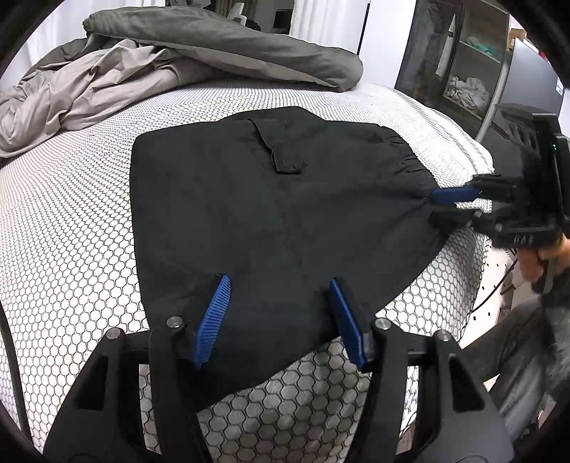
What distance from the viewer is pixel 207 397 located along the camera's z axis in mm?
93

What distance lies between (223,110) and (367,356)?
51.1 cm

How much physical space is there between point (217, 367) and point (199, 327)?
0.05 metres

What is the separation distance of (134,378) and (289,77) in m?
0.80

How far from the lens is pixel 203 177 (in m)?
0.19

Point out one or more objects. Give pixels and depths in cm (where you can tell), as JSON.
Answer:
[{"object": "white honeycomb-patterned mattress", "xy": [71, 232]}, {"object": "rumpled grey duvet", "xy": [221, 50], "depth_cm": 47.3}, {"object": "black pants", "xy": [285, 214], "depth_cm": 16.9}]

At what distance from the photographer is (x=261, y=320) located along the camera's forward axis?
0.12 metres

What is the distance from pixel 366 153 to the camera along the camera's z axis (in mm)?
223

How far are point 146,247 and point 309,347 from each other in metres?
0.14

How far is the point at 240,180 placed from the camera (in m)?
0.19

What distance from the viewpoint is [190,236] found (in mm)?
160

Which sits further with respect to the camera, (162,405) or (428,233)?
(428,233)

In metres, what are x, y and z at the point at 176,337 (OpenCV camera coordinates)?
(-0.038, 0.038, 0.067)

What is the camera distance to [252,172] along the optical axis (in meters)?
0.19

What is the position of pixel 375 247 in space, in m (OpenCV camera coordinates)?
(0.075, 0.011, 0.162)

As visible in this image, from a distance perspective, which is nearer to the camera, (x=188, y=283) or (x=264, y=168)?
(x=188, y=283)

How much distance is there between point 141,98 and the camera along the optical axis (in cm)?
45.9

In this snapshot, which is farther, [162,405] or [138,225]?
[138,225]
